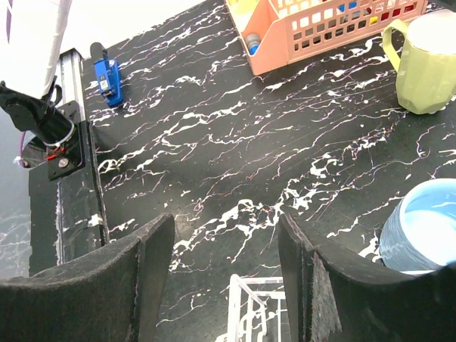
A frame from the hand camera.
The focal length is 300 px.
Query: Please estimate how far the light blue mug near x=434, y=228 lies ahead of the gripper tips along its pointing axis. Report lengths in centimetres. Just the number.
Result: 9.0
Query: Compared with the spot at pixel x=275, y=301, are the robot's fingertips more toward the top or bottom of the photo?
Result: top
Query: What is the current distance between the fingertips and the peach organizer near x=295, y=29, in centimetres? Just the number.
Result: 45.0
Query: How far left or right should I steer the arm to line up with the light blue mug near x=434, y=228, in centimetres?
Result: 22.9 right
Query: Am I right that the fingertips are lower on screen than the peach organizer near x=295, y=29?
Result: yes
